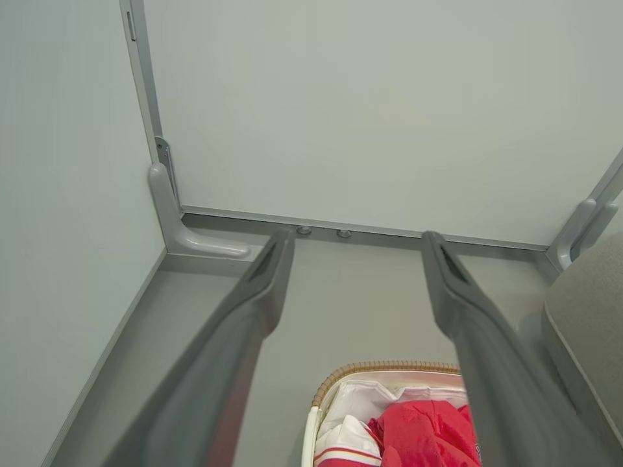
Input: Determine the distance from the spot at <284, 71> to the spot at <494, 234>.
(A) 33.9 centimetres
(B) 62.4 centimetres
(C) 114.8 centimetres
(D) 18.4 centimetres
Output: B
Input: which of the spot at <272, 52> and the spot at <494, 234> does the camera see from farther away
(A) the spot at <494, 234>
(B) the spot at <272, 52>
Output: A
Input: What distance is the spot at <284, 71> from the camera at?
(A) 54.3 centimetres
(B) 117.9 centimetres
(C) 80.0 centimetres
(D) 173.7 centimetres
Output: A
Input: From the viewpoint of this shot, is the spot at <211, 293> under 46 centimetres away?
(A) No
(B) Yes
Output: A
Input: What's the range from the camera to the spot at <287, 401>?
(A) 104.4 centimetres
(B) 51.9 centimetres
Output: B
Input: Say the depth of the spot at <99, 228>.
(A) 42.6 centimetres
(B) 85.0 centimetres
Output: A
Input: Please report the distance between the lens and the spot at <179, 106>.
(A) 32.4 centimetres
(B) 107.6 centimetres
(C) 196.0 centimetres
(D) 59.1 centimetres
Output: D
